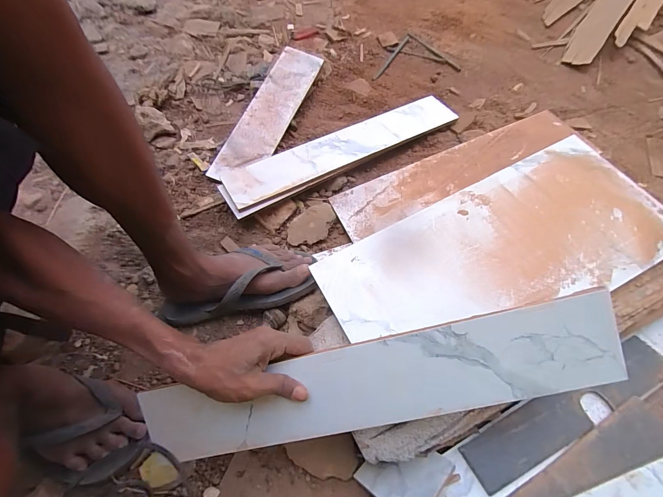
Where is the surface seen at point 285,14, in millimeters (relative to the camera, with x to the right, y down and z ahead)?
(-137, -684, 984)

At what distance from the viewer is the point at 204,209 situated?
24.59 inches

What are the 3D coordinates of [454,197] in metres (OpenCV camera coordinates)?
(0.189, -0.079, 0.521)

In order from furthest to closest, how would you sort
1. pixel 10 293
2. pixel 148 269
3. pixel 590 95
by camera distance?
pixel 590 95 → pixel 148 269 → pixel 10 293

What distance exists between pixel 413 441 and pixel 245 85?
800 millimetres

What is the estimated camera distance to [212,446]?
36.8cm

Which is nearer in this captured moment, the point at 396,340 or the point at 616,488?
the point at 396,340

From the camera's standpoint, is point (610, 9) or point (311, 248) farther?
point (610, 9)

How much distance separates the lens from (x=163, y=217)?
406mm

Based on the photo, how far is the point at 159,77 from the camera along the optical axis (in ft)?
2.71

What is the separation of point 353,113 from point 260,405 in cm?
65.1

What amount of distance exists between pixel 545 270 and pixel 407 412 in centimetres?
27.9

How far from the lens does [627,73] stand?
78.3 centimetres

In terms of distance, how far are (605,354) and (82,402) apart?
0.61 meters

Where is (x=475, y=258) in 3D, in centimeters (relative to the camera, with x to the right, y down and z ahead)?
(20.1, 1.4, 46.9)

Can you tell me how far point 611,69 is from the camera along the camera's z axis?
78.8 cm

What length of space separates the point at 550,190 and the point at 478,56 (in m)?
0.48

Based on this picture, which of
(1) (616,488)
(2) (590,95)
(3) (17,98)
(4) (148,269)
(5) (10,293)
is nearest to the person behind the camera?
(3) (17,98)

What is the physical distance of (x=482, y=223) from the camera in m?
0.50

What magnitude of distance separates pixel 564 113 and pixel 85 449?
3.397 ft

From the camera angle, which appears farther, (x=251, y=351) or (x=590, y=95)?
(x=590, y=95)

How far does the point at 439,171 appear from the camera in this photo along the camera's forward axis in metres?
0.65

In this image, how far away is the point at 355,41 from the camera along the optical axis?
89.1 centimetres
